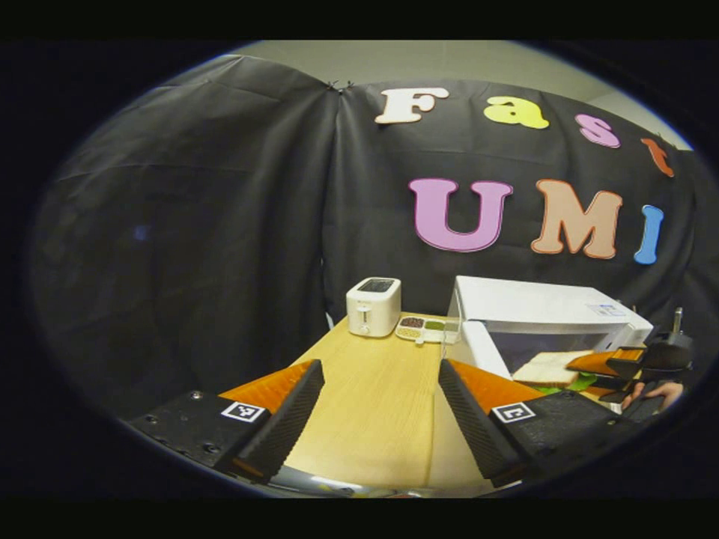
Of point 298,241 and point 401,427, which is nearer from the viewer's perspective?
point 401,427

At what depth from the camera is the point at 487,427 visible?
6.0 centimetres

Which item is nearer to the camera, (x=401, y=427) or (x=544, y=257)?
(x=401, y=427)

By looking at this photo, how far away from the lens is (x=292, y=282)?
2.475 ft

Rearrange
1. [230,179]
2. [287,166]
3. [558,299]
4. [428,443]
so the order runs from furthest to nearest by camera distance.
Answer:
1. [287,166]
2. [230,179]
3. [558,299]
4. [428,443]

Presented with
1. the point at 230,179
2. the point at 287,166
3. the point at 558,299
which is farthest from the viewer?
the point at 287,166

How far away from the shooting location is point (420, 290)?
0.776m

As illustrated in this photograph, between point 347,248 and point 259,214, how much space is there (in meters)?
0.326

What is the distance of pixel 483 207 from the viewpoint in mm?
615

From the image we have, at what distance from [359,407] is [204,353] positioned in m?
0.433

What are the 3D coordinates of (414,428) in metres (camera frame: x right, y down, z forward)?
(0.086, 0.307, 0.314)

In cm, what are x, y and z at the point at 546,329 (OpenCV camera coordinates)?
(27.9, 10.2, 27.0)

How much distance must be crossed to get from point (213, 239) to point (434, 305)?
70.1 cm

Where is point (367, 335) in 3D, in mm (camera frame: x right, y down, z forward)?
(19, 203, 630)

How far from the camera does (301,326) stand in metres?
0.814

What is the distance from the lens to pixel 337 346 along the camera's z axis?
1.900 feet

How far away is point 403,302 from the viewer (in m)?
0.808

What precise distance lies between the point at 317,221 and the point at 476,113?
0.695 meters

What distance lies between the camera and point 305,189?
725mm

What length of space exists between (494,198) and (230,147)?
0.751m

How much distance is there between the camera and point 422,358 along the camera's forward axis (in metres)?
0.527

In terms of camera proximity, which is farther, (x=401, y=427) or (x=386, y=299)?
(x=386, y=299)

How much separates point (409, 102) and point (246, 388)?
36.43 inches
